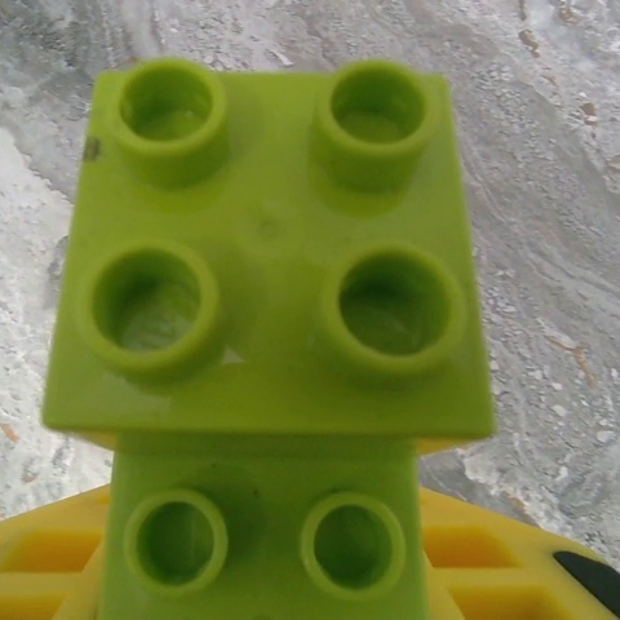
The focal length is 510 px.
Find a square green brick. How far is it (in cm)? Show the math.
Pixel: (271, 280)
Edges: (68, 254), (470, 247)
Size in the image = √((470 - 68)² + (254 - 247)²) = 402 px
Actual size ≈ 3.8 cm
Depth = focal length · actual size / size in the image = 510 · 3.8 / 402 = 4.8 cm
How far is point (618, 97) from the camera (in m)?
0.18
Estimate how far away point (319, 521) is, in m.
0.05
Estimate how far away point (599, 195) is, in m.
0.18
